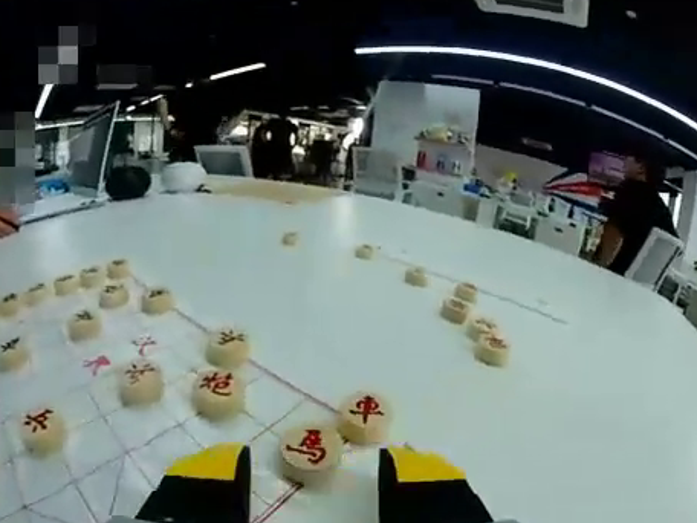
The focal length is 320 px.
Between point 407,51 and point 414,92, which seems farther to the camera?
point 414,92

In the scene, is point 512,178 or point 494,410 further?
point 512,178

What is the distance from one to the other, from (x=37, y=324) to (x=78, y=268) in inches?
5.18

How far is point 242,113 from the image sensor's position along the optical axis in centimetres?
491.6

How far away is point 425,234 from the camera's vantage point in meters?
0.615

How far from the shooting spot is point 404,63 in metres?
4.461

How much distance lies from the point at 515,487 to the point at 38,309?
36.4 cm

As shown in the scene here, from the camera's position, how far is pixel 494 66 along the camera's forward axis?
3.726m

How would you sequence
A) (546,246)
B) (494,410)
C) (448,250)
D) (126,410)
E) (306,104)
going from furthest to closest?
(306,104)
(546,246)
(448,250)
(494,410)
(126,410)

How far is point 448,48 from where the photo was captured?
3.312 metres

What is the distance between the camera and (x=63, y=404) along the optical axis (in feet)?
0.358

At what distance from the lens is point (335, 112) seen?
194.97 inches

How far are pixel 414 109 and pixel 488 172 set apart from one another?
147.7cm

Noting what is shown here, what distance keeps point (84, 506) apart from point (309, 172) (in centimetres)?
497.9

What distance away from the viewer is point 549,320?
1.014 feet

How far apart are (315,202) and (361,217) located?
19.2 centimetres

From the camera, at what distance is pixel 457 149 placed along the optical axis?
3.636m

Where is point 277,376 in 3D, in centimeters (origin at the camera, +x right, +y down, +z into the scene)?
(-4.1, 6.7, 17.6)

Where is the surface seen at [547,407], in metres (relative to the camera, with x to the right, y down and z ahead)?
(0.139, 0.092, 0.172)

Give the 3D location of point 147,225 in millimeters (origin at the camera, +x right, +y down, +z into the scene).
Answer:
(-335, -70, 469)

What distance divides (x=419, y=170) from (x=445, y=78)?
2159 millimetres

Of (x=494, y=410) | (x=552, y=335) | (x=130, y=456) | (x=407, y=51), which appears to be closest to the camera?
(x=130, y=456)
